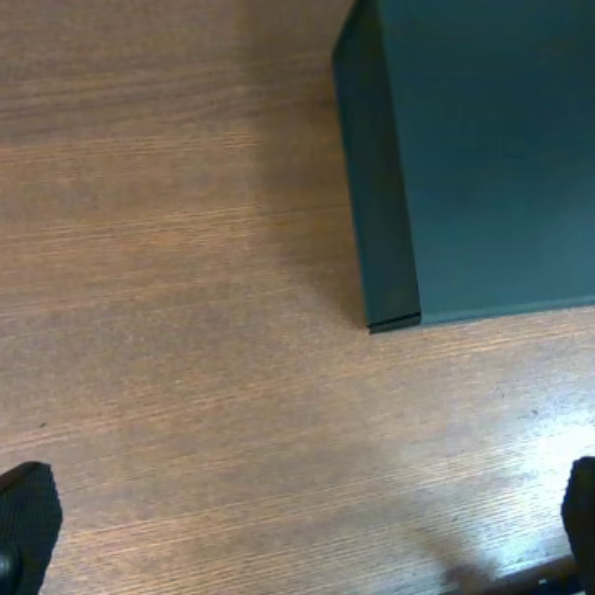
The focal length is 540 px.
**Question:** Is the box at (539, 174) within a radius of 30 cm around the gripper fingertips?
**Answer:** yes

